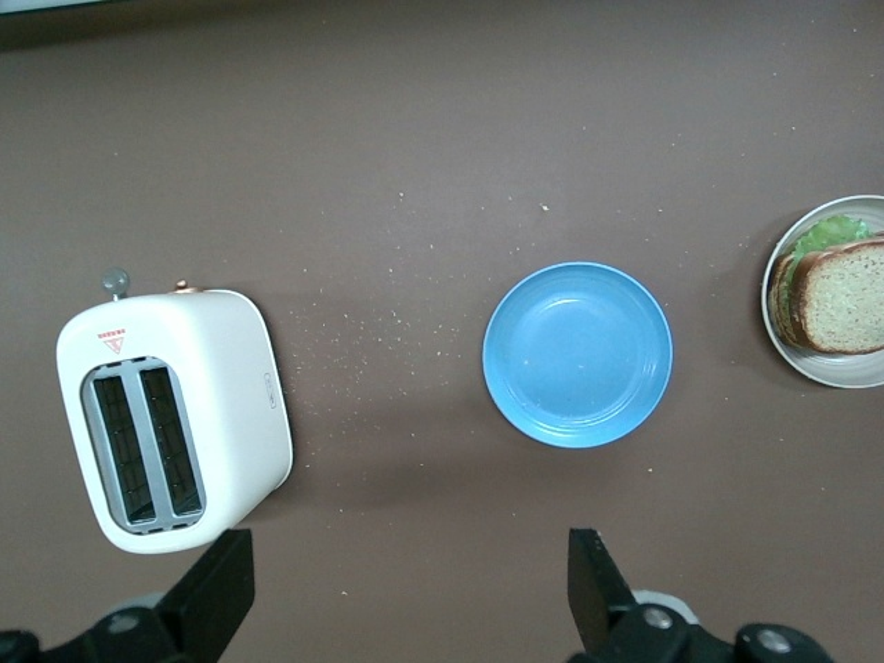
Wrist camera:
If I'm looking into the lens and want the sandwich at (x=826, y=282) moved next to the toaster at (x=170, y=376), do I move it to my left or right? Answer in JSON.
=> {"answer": "right"}
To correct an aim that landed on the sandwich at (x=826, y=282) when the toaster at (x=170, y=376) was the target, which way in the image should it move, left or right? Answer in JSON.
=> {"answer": "left"}
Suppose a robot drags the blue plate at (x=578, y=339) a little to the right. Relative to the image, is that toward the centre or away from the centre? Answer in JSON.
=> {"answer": "away from the centre"}
